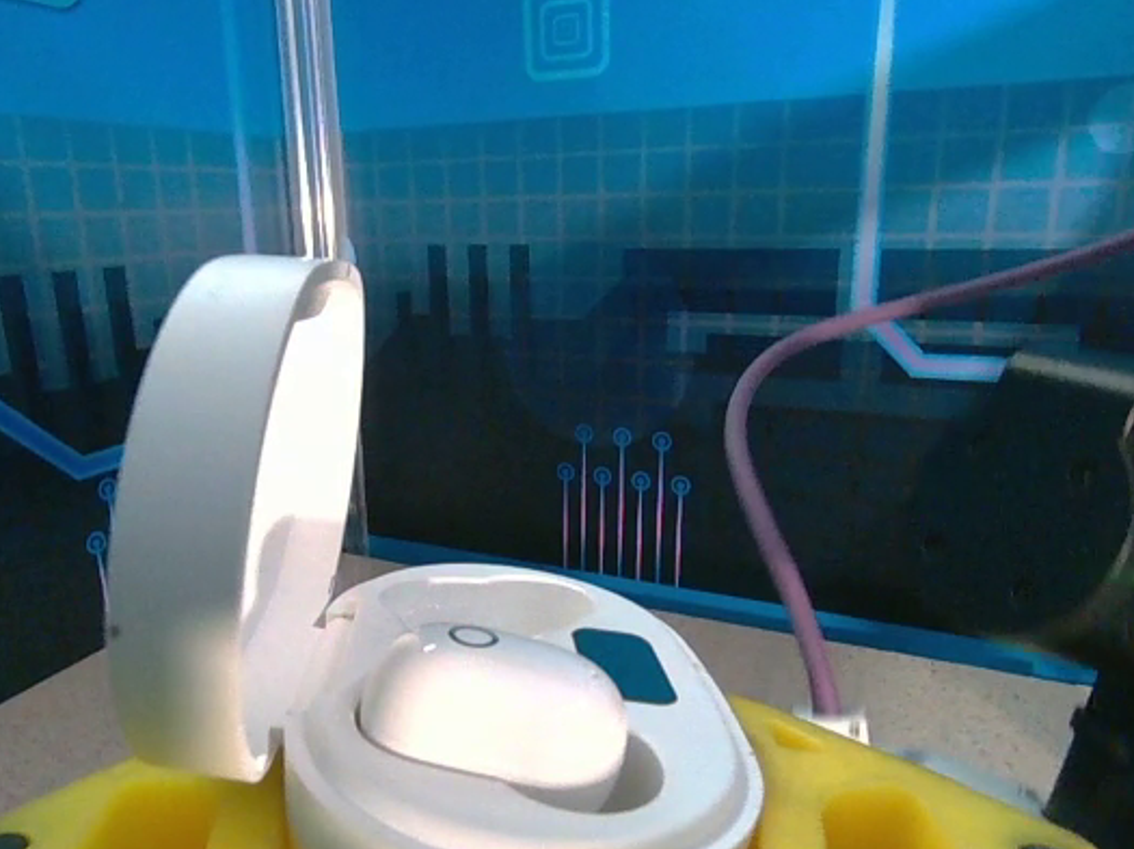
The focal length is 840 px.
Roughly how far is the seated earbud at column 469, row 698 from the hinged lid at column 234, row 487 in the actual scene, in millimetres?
25
